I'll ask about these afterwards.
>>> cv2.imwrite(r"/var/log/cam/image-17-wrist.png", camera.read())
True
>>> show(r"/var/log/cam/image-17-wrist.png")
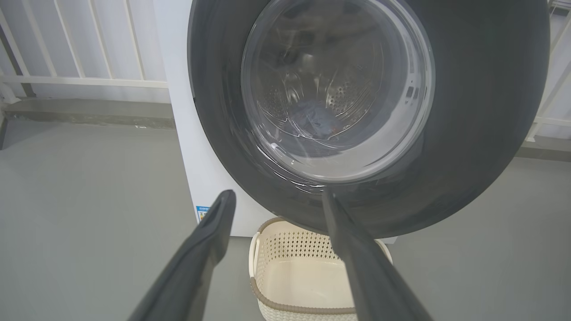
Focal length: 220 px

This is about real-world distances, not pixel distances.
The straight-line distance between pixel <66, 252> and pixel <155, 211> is 23 centimeters.
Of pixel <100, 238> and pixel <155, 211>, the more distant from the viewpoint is pixel <155, 211>.
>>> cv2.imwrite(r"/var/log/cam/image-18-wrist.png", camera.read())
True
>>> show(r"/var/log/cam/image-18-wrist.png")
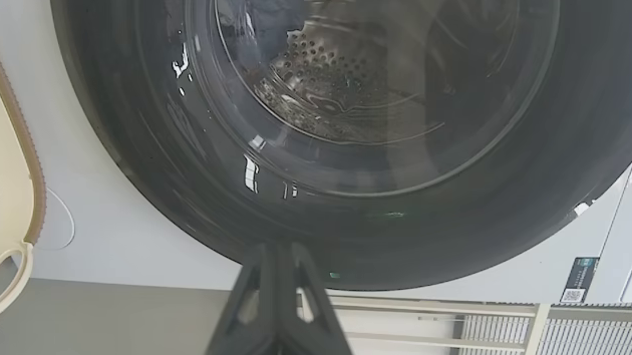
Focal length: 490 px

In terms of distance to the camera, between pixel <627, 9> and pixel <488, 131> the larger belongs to pixel <488, 131>.
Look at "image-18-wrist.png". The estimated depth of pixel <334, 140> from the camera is 46 centimeters.
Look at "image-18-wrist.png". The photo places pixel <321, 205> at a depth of 45 centimeters.
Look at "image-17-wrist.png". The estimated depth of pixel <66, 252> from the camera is 55 centimeters.
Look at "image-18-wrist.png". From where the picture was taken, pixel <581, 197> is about 39 centimeters away.
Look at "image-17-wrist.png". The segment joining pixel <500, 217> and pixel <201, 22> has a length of 109 centimeters.
